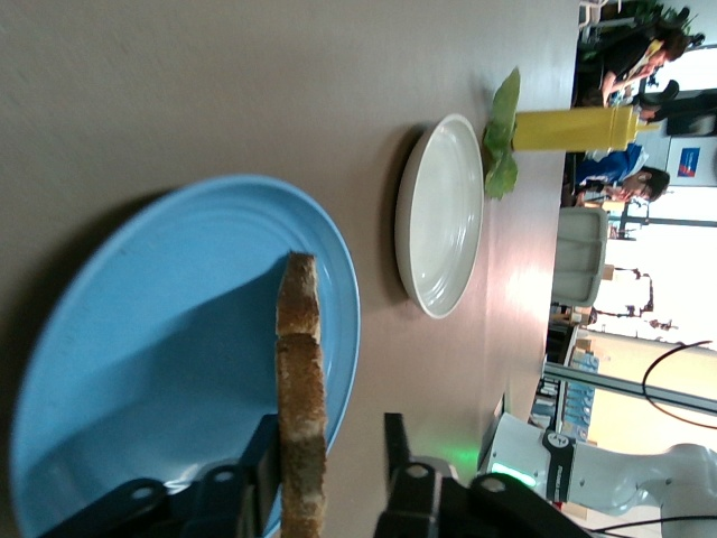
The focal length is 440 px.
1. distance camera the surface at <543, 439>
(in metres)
0.816 m
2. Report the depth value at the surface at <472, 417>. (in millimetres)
706 mm
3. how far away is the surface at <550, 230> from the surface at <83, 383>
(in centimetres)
121.9 cm
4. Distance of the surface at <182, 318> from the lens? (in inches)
7.7 in
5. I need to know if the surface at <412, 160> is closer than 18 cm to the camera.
nope
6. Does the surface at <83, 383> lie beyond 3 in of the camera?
yep
